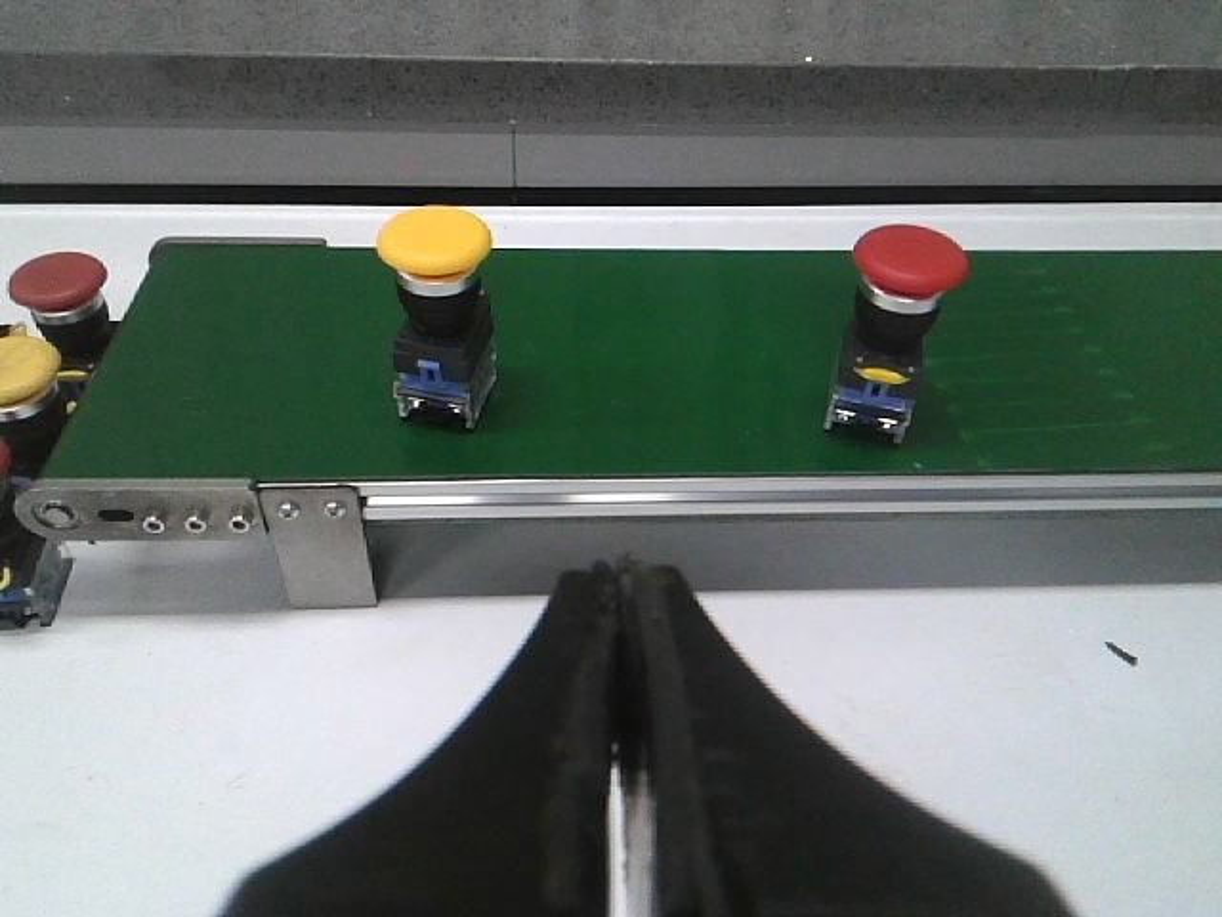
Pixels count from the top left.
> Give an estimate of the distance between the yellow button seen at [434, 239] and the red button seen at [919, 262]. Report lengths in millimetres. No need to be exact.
That's roughly 163 millimetres.
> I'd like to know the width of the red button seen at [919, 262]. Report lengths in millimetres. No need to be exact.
About 37 millimetres.
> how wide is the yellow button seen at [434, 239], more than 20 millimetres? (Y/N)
Y
